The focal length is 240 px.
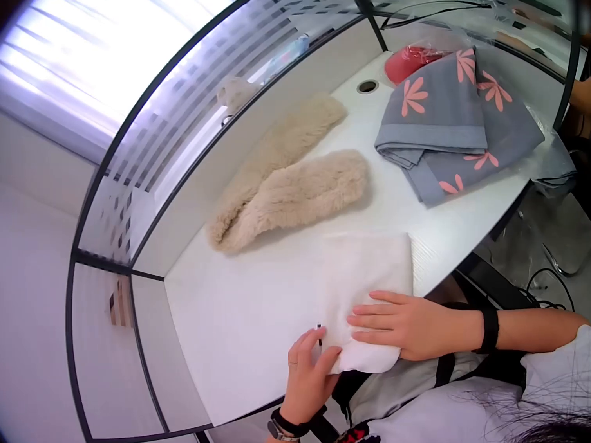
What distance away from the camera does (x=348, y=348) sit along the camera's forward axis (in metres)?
0.310

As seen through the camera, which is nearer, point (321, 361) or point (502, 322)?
point (502, 322)

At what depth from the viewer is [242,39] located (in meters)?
2.199

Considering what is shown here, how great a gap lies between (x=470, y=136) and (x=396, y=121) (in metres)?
0.136

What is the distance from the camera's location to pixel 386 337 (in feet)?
0.911

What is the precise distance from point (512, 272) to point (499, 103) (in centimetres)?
83.7

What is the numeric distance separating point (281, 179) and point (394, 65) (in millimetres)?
354

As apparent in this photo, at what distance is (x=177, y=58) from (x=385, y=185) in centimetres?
46.5

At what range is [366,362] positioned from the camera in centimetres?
27.6

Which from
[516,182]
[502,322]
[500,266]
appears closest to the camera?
[502,322]

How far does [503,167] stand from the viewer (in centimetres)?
26.6

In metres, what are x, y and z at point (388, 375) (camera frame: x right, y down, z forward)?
(0.169, 0.285, 0.356)

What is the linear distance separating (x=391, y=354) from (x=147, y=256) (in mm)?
873

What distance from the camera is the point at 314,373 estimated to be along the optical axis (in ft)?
1.003

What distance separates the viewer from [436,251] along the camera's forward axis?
0.317 meters

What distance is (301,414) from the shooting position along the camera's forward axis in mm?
302

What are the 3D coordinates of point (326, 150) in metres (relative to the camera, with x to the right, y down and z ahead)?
(0.061, -0.148, 0.481)

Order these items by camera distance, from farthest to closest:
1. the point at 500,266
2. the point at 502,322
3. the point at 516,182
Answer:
the point at 500,266
the point at 516,182
the point at 502,322

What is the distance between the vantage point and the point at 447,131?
0.323 m

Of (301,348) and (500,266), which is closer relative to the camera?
(301,348)

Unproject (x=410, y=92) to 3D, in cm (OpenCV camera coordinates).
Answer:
(19.9, -23.7, 35.1)

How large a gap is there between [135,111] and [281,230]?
1.305ft
